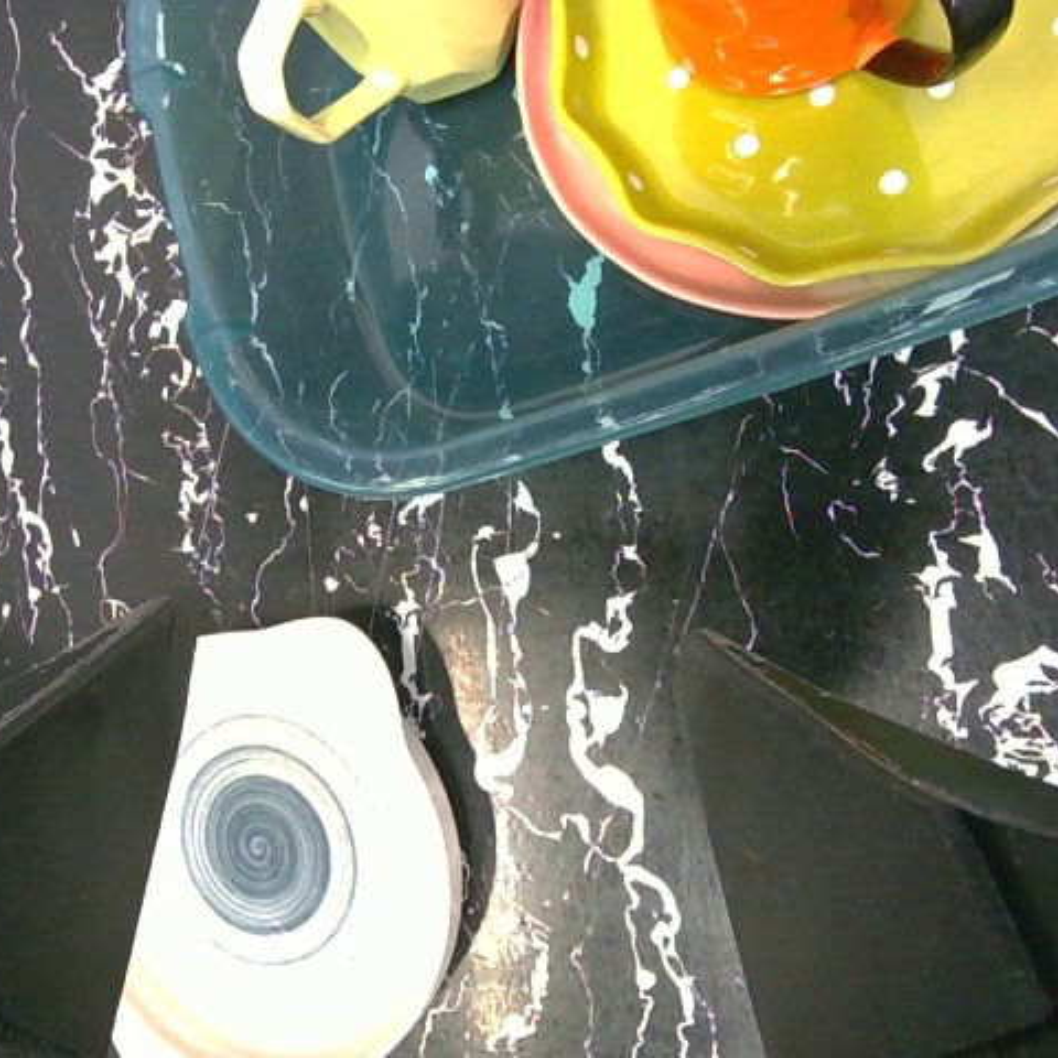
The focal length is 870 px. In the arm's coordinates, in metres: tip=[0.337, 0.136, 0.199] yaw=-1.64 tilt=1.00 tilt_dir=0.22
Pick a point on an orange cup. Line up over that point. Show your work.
Orange cup: at (746, 45)
Going straight down, the gripper lands at: (632, 619)
Gap right in the image ≈ 0.050 m
Gap up in the image ≈ 0.169 m
Image right, in the arm's axes = (cos(yaw), sin(yaw)) = (cos(-1.64), sin(-1.64)) = (-0.069, -0.998)
Image up, in the arm's axes = (-sin(yaw), cos(yaw)) = (0.998, -0.069)
Move = gap right × image right + gap up × image up = 0.050 × (-0.069, -0.998) + 0.169 × (0.998, -0.069) = (0.165, -0.062) m
Goal = tip + move = (0.337, 0.136) + (0.165, -0.062) = (0.502, 0.074) m
Length of the move = √(0.165² + (-0.062)²) = 0.176 m
Lined up to begin with (within 0.02 m)? 0.176 ≥ 0.02, so no
